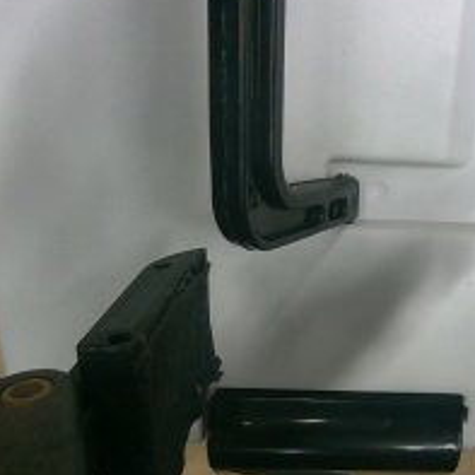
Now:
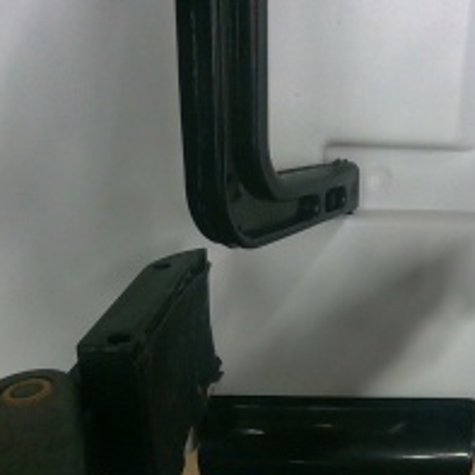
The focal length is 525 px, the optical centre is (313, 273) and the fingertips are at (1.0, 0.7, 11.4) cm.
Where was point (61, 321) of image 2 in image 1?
[84, 316]
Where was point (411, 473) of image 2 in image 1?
[402, 463]
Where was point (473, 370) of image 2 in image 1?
[462, 366]
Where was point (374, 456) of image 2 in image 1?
[369, 447]
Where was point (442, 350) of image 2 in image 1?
[433, 348]
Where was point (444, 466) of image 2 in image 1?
[434, 457]
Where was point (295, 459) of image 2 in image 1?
[296, 449]
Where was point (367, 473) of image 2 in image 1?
[363, 463]
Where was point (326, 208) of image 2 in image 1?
[329, 218]
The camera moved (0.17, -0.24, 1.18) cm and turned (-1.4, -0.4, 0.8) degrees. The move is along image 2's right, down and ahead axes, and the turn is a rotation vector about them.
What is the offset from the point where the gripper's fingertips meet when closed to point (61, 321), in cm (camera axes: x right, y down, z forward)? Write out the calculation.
Match in image 1: (84, 316)
Lens distortion: small
With the camera's turn undone = (84, 316) rotated by (1.4, 0.4, -0.8) degrees = (89, 306)
Shift in x = 89 - 61 = 28 px
Pixels from centre = 89 - 313 = -224 px
Depth = (focal length · move right - pixels from centre · move ahead) / shift = (525 · 0.17 - (-224) · 1.18) / 28 = (89.25 - (-264.32)) / 28 = 353.57 / 28 = 12.6 cm
Right of the camera = (x - centre x) · depth / focal length = (61 - 313) · 12.6 / 525 = -6.0 cm
Down from the camera = (y - centre y) · depth / focal length = (321 - 273) · 12.6 / 525 = 1.2 cm
Offset = (right, down, depth) - fingertips = (-6.0, 1.2, 12.6) - (1.0, 0.7, 11.4) = (-7.0, 0.5, 1.2) cm
Between the fingers? no
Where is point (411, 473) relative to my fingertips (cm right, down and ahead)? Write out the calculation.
Match in image 1: (402, 463)
Lens distortion: small
With the camera's turn undone = (402, 463) rotated by (1.4, 0.4, -0.8) degrees = (408, 448)
Shift in y = 448 - 473 = -25 px
Pixels from centre = 448 - 273 = 175 px
Depth = (focal length · move down - pixels from centre · move ahead) / shift = (525 · (-0.24) - 175 · 1.18) / (-25) = (-126 - 206.5) / (-25) = -332.5 / (-25) = 13.3 cm
Right of the camera = (x - centre x) · depth / focal length = (411 - 313) · 13.3 / 525 = 2.5 cm
Down from the camera = (y - centre y) · depth / focal length = (473 - 273) · 13.3 / 525 = 5.1 cm
Offset = (right, down, depth) - fingertips = (2.5, 5.1, 13.3) - (1.0, 0.7, 11.4) = (1.5, 4.4, 1.9) cm
Between the fingers? no
